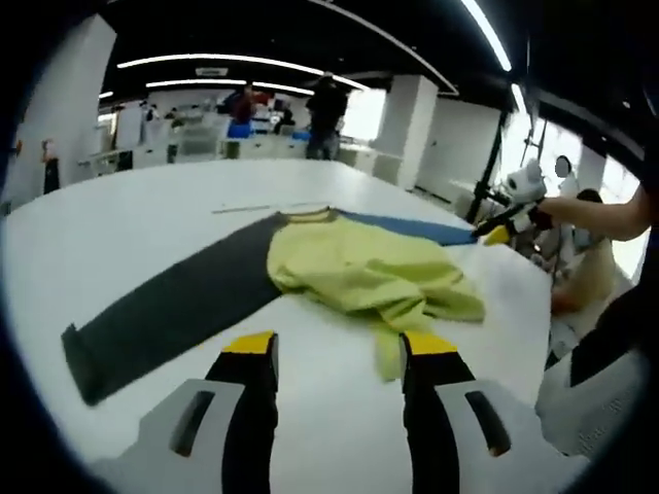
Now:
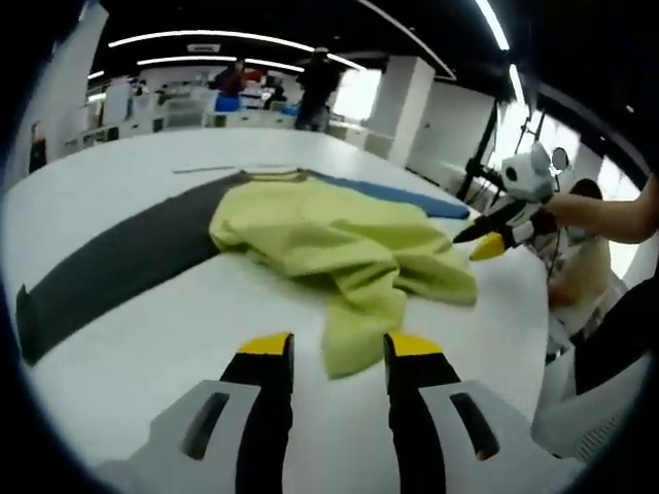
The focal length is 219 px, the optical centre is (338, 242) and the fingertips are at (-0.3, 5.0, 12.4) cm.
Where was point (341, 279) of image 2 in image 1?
[384, 311]
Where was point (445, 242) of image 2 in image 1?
[458, 274]
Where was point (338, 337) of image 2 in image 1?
[385, 355]
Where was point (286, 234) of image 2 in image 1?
[340, 277]
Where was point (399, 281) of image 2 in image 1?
[426, 309]
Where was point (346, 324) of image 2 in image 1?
[390, 346]
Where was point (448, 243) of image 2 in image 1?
[461, 274]
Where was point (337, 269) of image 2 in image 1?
[381, 304]
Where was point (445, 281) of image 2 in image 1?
[459, 305]
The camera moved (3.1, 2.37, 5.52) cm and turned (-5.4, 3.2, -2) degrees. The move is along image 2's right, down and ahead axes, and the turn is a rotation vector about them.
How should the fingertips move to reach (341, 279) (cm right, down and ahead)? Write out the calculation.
In image 1: (384, 311)
Lens distortion: too large to triangulate
Depth by eye ≈ 16.4 cm
Right of the camera = (x − centre x) × depth ÷ focal length = (341 − 338) × 16.4 ÷ 219 = 0.2 cm
Down from the camera = (y − centre y) × depth ÷ focal length = (279 − 242) × 16.4 ÷ 219 = 2.8 cm
From the fingertips = (right, down, depth) − fingertips = (0.2, 2.8, 16.4) − (-0.3, 5.0, 12.4) = (0.5, -2.2, 4.0) cm
Would the fingertips close on that exact spot? no
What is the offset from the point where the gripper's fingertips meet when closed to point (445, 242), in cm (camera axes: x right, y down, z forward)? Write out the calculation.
In image 1: (458, 274)
Lens distortion: too large to triangulate
Depth by eye ≈ 21.9 cm
Right of the camera ≈ 11.6 cm
Down from the camera ≈ 0.0 cm
From the fingertips = (right, down, depth) − fingertips = (11.6, 0.0, 21.9) − (-0.3, 5.0, 12.4) = (11.9, -5.0, 9.5) cm
Would the fingertips close on that exact spot? no
